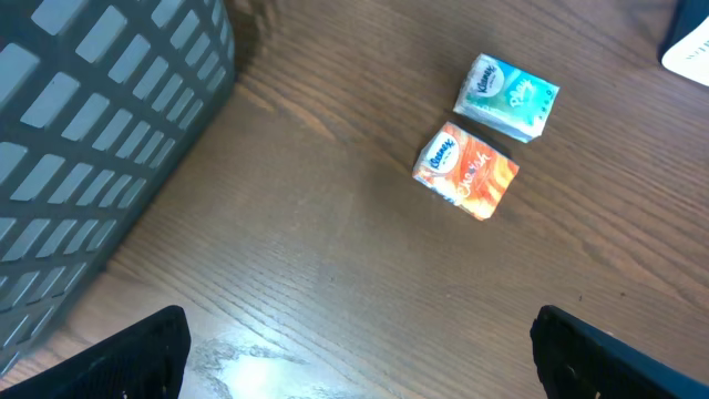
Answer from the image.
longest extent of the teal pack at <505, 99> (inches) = 2.9
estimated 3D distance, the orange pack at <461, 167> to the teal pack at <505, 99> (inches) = 2.8
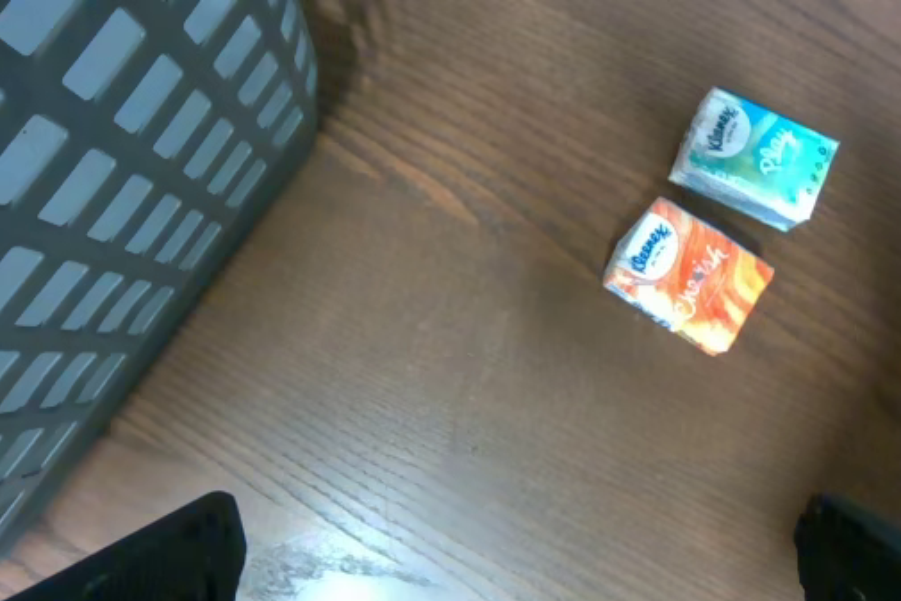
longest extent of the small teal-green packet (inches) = 2.9
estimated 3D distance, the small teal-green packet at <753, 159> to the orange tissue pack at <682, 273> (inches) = 2.9
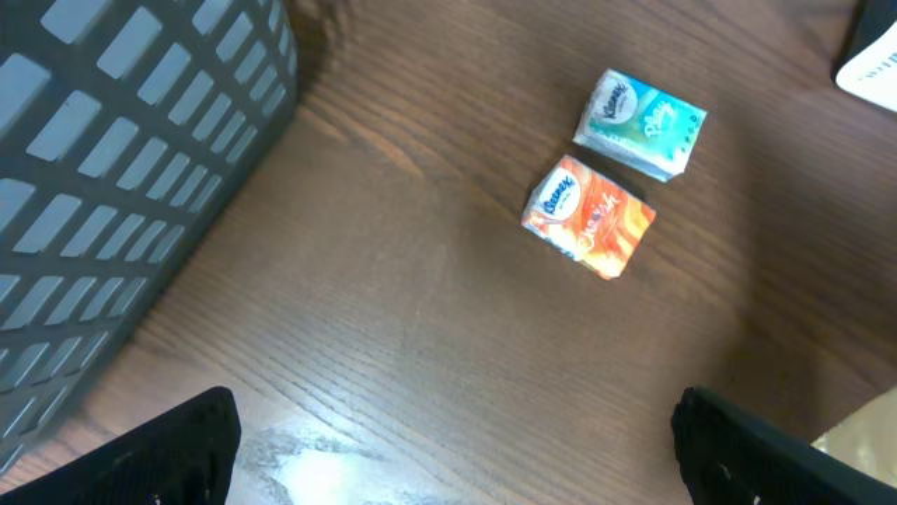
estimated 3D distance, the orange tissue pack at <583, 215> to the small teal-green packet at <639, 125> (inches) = 2.9
